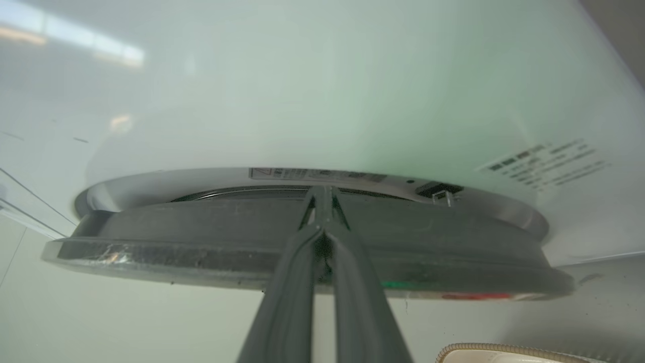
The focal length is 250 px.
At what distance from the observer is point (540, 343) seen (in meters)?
0.36

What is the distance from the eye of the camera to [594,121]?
87 millimetres

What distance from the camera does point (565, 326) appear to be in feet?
1.17

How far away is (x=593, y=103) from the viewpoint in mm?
81

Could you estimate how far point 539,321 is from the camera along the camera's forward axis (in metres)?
0.38
